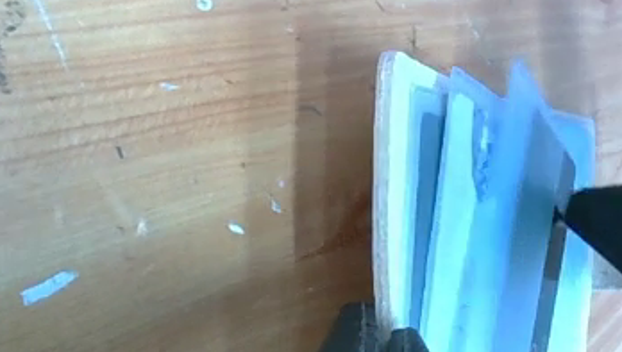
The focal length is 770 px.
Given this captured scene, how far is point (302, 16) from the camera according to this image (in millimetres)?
157

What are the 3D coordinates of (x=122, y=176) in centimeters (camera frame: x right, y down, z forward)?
(-3.0, 0.0, 12.7)

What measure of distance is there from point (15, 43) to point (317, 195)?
69 mm

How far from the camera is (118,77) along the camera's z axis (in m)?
0.13

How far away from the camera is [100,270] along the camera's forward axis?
0.12 meters

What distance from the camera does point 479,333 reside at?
0.590ft

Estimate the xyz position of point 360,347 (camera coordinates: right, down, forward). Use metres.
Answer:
(0.008, 0.028, 0.126)

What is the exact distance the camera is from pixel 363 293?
0.18 m

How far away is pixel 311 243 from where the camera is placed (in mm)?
162

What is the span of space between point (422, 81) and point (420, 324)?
0.05 metres

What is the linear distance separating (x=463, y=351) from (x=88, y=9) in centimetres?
10.7

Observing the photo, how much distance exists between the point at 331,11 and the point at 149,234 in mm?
63

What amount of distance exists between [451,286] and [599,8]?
15.7 centimetres

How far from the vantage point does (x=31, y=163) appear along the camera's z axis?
0.12m

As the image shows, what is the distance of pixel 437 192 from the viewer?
0.504 feet

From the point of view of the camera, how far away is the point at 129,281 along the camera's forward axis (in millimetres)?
128

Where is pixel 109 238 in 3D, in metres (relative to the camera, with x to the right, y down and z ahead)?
(-0.031, 0.010, 0.125)
